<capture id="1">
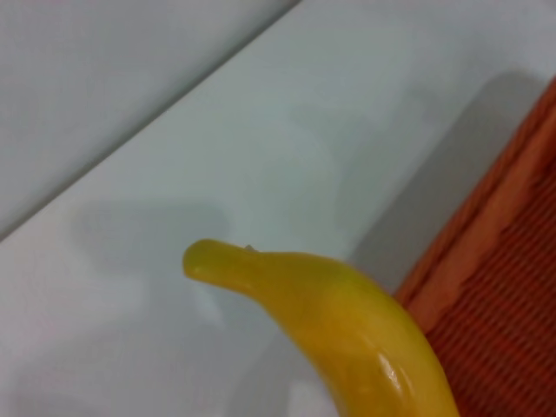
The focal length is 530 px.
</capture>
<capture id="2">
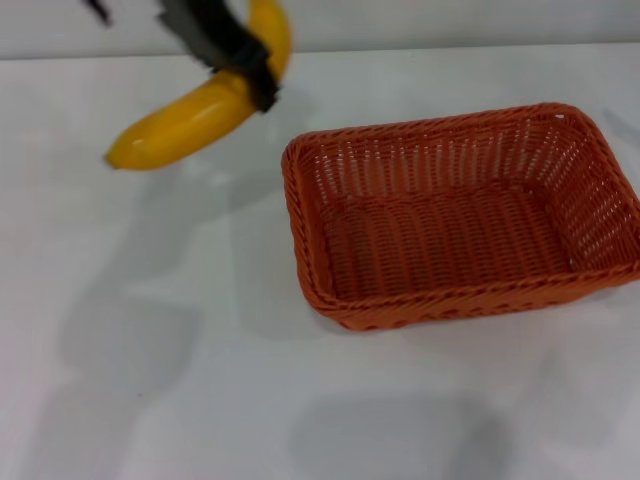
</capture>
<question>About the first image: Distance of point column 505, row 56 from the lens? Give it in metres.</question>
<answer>Approximately 0.454 meters</answer>
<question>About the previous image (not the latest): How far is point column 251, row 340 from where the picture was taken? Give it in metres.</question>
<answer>Approximately 0.361 meters</answer>
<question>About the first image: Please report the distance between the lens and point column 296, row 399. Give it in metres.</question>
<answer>Approximately 0.349 meters</answer>
